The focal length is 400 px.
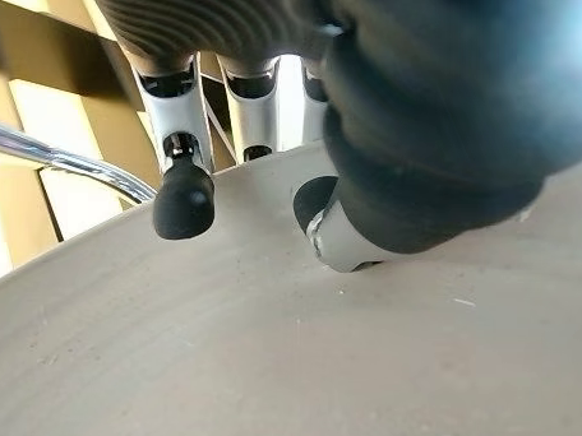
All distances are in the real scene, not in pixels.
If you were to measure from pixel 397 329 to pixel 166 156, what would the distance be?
8.9 centimetres

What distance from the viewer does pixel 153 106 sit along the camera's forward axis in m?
0.117

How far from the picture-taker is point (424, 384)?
0.369 feet

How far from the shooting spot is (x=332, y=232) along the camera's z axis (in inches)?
3.93

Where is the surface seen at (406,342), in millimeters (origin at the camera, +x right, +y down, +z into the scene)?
(35, 38, 121)

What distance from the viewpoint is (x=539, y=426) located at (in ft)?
0.332

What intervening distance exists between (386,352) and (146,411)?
7.5 cm

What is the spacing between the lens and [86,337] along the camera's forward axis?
12.2 cm

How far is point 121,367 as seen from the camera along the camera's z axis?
12.2 cm

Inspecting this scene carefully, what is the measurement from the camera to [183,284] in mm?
133

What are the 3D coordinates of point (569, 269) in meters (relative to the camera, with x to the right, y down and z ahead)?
(0.086, 0.016, 0.125)

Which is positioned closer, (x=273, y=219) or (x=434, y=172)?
(x=434, y=172)

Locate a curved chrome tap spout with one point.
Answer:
(41,152)

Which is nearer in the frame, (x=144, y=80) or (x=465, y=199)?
(x=465, y=199)

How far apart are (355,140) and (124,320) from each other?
99 millimetres

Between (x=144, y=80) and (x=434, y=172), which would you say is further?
(x=144, y=80)

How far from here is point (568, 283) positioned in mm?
124
